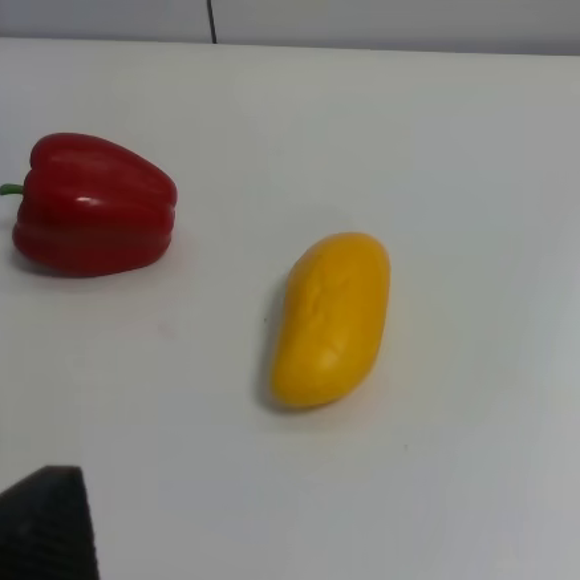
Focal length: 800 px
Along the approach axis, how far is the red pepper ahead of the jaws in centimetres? Measured along the approach axis, the fingertips are short of the red pepper by 33.8 centimetres.
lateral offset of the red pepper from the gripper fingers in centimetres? The left/right displacement of the red pepper relative to the tool tip is 17.7 centimetres left.
